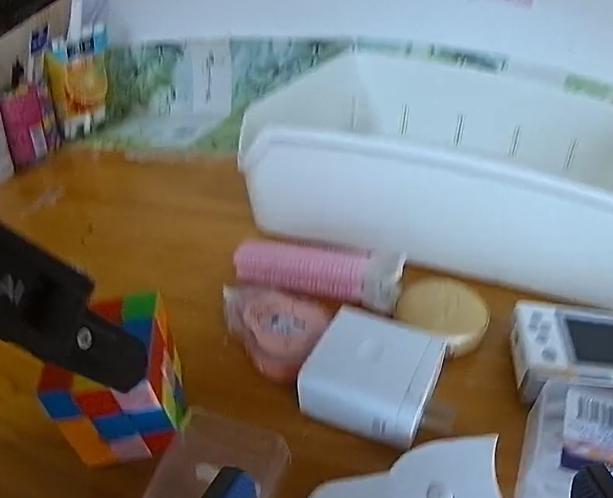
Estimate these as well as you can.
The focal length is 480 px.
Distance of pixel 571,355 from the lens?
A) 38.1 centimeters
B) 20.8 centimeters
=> B) 20.8 centimeters
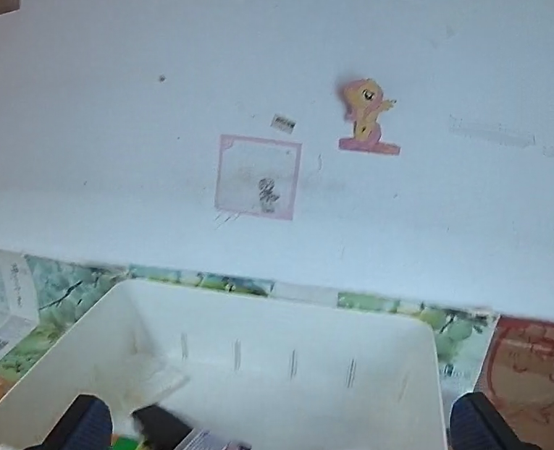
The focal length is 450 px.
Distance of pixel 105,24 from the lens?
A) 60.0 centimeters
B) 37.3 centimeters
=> B) 37.3 centimeters
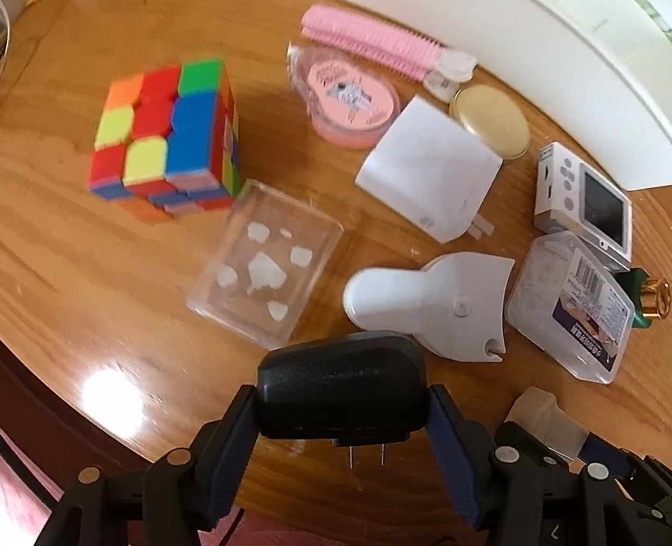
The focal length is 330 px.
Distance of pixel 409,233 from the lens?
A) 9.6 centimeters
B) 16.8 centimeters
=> B) 16.8 centimeters
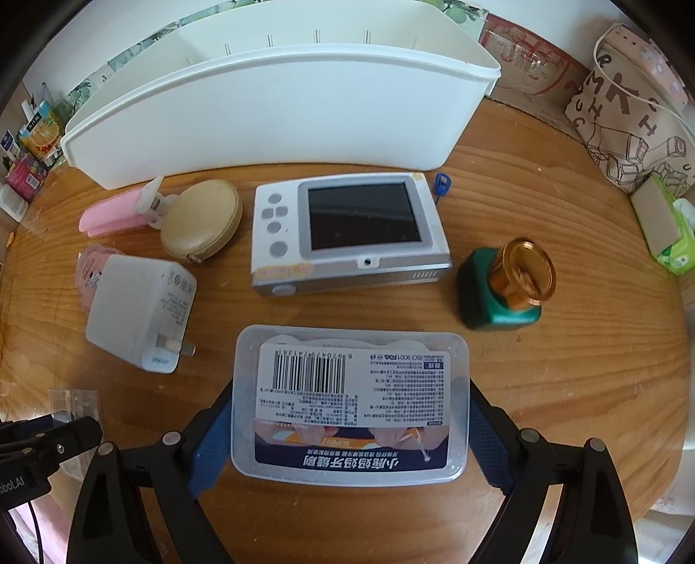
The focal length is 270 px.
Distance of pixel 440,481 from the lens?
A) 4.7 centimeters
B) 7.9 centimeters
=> B) 7.9 centimeters
